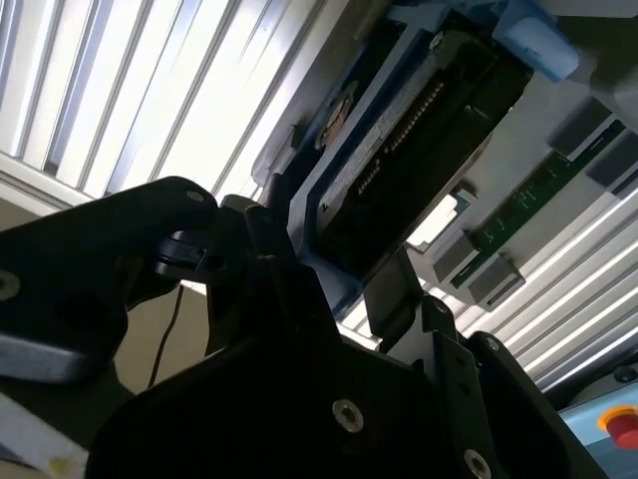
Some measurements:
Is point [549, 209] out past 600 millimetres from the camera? no
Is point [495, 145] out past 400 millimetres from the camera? no
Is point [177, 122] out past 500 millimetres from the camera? no
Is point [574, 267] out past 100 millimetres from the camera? yes
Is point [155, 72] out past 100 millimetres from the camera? yes
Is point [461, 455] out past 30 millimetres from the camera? yes
